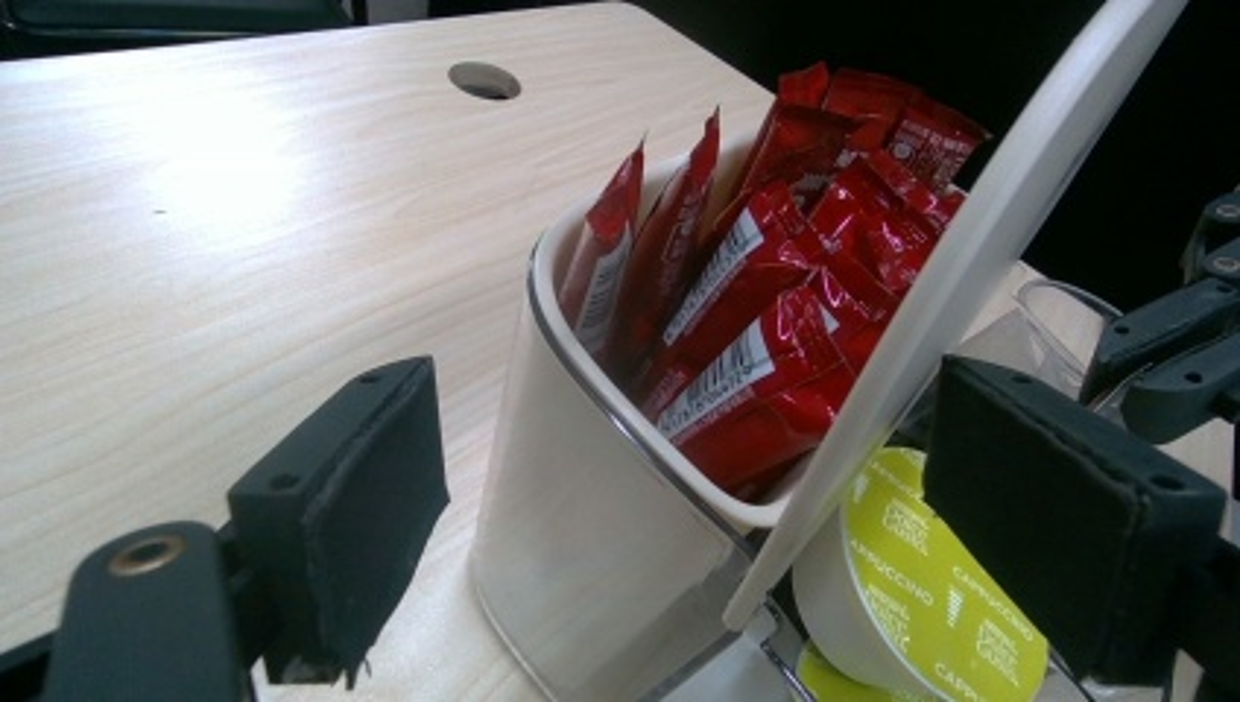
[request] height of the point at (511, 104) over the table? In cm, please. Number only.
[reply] 0.0
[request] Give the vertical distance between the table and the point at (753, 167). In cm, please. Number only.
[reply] 13.8
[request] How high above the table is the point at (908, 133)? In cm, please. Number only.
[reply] 14.8
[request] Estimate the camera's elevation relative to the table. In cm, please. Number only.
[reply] 21.5
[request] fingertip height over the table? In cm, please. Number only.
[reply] 13.2
